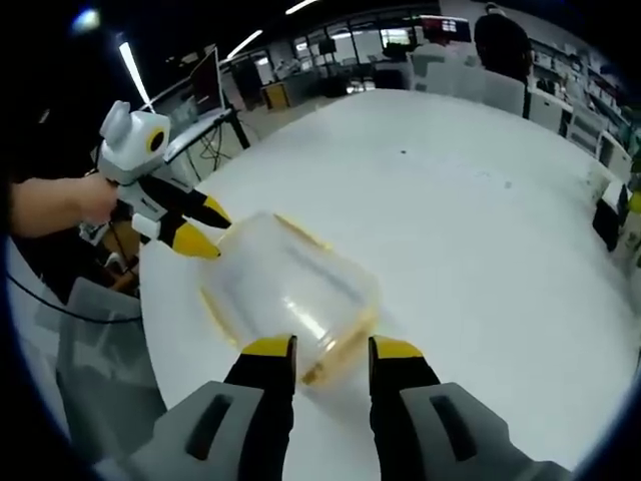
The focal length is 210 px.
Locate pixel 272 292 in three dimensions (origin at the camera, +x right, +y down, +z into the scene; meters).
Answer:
(-0.068, 0.058, 0.244)

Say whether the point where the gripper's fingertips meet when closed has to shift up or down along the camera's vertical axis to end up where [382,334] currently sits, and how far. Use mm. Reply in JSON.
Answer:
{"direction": "down", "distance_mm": 30}

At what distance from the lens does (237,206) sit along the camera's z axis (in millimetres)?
392

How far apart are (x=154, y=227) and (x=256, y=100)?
5841 millimetres

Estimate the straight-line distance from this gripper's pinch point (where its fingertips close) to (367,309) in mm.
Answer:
81

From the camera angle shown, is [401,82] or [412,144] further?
[401,82]

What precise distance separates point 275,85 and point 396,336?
5.498m

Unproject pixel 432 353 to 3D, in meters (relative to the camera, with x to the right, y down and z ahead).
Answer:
(0.093, 0.099, 0.159)

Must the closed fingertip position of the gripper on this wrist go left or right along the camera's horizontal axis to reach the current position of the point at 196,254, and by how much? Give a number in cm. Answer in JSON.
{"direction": "left", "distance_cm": 13.4}

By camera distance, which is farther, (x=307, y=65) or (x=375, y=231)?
(x=307, y=65)

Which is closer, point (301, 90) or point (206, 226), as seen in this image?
point (206, 226)

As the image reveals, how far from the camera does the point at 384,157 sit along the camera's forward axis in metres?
0.373

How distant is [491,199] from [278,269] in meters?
0.323

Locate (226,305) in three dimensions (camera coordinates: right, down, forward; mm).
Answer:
(-135, 80, 248)

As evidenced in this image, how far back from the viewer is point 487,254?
201 mm

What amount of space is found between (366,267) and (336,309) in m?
0.059

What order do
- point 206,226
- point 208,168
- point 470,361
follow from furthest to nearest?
point 208,168, point 206,226, point 470,361

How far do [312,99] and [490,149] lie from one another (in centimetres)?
516.0

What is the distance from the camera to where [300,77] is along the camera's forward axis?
3878mm

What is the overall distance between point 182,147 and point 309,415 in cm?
71.1

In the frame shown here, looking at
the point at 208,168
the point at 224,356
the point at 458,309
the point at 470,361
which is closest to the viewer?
the point at 470,361

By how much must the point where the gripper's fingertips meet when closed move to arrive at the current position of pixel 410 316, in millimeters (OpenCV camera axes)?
(67, 14, 60)

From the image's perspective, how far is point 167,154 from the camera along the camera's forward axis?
510 mm

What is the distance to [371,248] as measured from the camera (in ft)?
0.821

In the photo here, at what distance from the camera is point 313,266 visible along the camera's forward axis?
0.833 feet

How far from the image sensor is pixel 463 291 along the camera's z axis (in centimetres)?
18.5

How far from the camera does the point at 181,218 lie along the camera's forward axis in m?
0.169
